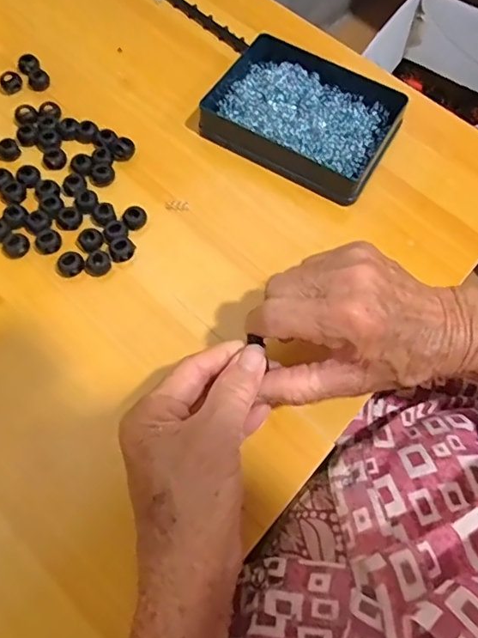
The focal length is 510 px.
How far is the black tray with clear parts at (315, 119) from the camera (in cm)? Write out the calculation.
Edge pixels: (221, 76), (383, 156)
True size ≈ 15.2 cm
Size in pixels = √((383 - 221)² + (156 - 76)²) = 181 px
Distance = focal length × true size / size in pixels = 510 × 15.2 / 181 = 42.8 cm
